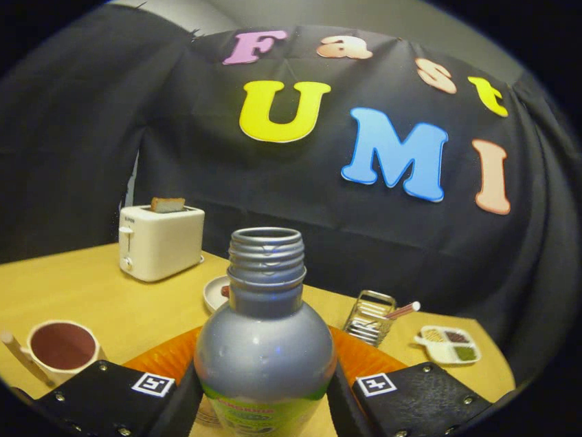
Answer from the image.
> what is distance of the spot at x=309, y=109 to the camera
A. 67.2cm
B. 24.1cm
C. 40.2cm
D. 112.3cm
A
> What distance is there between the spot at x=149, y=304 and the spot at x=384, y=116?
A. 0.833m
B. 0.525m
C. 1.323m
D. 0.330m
A
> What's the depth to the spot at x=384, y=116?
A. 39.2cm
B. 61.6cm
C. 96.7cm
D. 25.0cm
B
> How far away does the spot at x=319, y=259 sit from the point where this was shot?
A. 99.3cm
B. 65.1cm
B
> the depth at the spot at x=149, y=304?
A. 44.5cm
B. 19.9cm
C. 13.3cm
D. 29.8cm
D
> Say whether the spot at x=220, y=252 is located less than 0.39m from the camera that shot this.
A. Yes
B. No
B
